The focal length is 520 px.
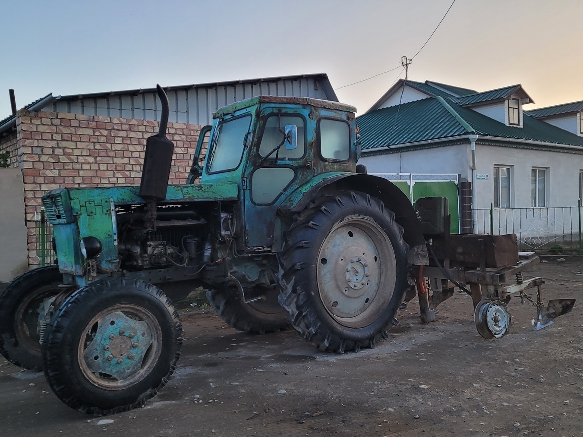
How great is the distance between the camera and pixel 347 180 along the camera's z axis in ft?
17.4

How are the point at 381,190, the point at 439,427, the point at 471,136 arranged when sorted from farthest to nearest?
1. the point at 471,136
2. the point at 381,190
3. the point at 439,427

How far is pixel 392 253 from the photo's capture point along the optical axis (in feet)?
17.7

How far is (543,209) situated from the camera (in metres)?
15.5

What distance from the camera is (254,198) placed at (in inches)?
196

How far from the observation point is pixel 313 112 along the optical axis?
207 inches

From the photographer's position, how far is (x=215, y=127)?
5.67 m

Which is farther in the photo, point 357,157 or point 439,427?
point 357,157

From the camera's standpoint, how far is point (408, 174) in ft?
38.0

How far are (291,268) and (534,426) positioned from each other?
2.26 meters

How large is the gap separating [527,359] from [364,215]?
1.99m

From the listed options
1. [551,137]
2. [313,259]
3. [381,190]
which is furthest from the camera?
[551,137]

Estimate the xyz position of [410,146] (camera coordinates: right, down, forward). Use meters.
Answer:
(3.42, -2.08, 14.72)

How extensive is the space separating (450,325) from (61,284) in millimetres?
4254

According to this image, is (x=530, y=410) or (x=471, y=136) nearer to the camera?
(x=530, y=410)

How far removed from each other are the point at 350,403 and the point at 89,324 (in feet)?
6.15

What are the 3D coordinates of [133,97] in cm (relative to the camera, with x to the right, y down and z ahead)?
(-291, -225, 964)

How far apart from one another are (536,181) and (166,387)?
1471cm

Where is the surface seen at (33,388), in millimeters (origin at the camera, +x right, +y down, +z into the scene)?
(-2104, 1390, 4276)

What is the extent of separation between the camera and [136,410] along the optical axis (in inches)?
142

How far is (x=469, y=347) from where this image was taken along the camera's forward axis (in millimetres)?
5083

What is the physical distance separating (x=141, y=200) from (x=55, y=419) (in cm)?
173
